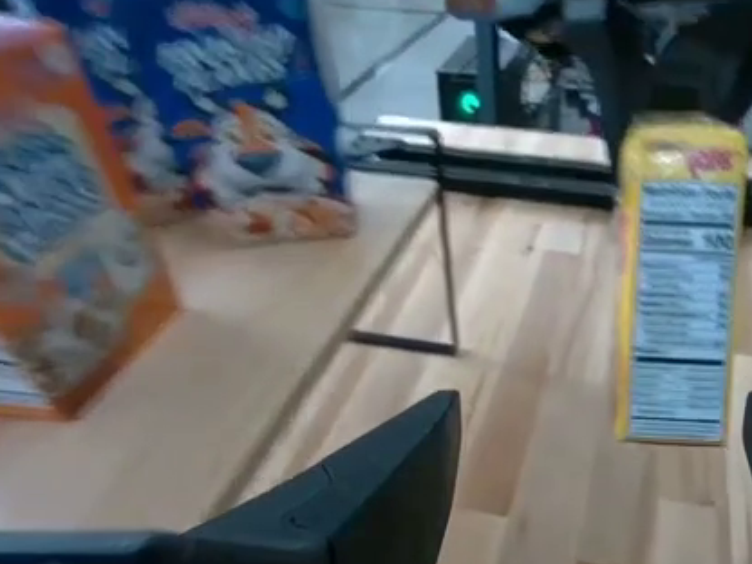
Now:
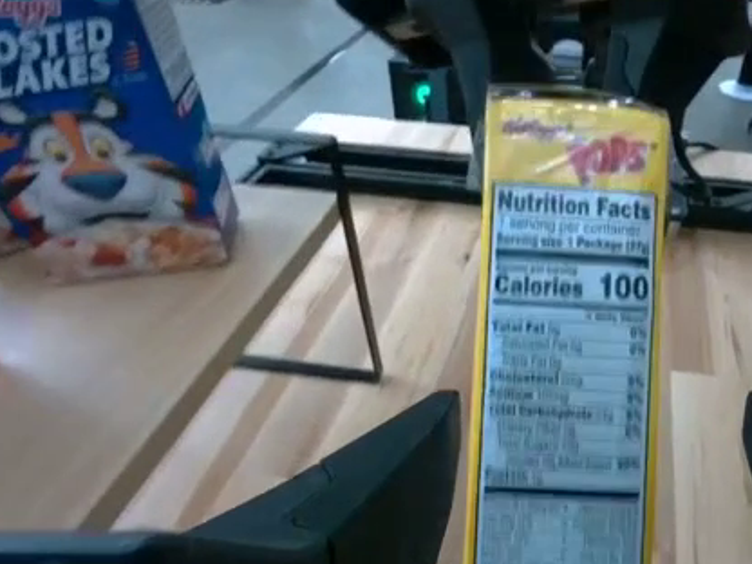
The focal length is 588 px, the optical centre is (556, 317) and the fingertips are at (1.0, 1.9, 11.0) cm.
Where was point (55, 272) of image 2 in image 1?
[217, 236]
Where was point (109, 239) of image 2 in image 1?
[260, 210]
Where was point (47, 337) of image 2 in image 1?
[215, 291]
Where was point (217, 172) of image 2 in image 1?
[344, 156]
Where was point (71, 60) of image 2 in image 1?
[258, 62]
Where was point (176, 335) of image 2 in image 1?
[314, 294]
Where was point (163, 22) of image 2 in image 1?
[322, 33]
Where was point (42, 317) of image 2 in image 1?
[210, 274]
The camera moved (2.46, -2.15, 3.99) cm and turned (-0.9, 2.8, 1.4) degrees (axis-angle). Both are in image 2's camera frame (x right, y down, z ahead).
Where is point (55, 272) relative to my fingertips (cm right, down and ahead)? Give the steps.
Match in image 1: (217, 236)
Lens distortion: small
Without the rotation = (217, 236) rotated by (0.9, -2.8, -1.4) degrees = (175, 233)
Disparity in x = 175 - 55 = 120 px
Pixels from centre = 175 - 556 = -381 px
Depth = (focal length * move right - pixels from centre * move ahead) / disparity = (588 * 2.46 - (-381) * 3.99) / 120 = (1446.48 - (-1520.19)) / 120 = 2966.67 / 120 = 24.7 cm
Right of the camera ≈ -21.4 cm
Down from the camera ≈ -1.9 cm
Offset = (right, down, depth) - fingertips = (-21.4, -1.9, 24.7) - (1.0, 1.9, 11.0) = (-22.4, -3.8, 13.7) cm
Between the fingers? no
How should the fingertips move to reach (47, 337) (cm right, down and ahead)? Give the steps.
Match in image 1: (215, 291)
Lens distortion: small
Without the rotation = (215, 291) rotated by (0.9, -2.8, -1.4) degrees = (175, 290)
Disparity in x = 175 - 47 = 128 px
Pixels from centre = 175 - 556 = -381 px
Depth = (focal length * move right - pixels from centre * move ahead) / disparity = (588 * 2.46 - (-381) * 3.99) / 128 = (1446.48 - (-1520.19)) / 128 = 2966.67 / 128 = 23.2 cm
Right of the camera ≈ -20.4 cm
Down from the camera ≈ 0.8 cm
Offset = (right, down, depth) - fingertips = (-20.4, 0.8, 23.2) - (1.0, 1.9, 11.0) = (-21.4, -1.1, 12.2) cm
Between the fingers? no
